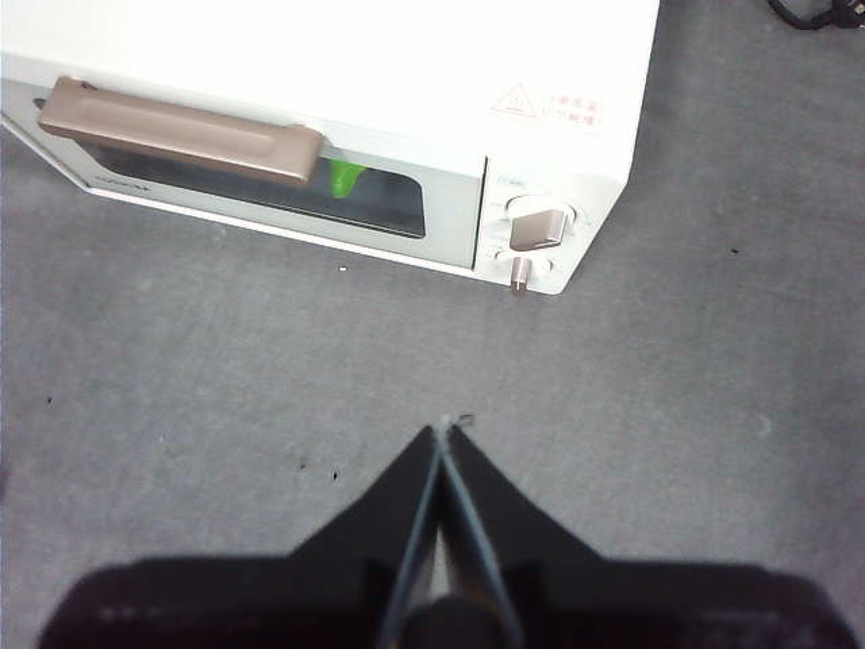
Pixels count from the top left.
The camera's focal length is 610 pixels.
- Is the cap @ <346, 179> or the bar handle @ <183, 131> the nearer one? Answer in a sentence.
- The bar handle is in front.
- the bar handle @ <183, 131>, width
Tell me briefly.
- About 2.6 cm, judging by the image.
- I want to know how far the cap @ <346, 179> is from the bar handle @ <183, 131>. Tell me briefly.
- approx 9.5 cm
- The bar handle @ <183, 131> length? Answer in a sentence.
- I make the bar handle @ <183, 131> about 13.7 cm.
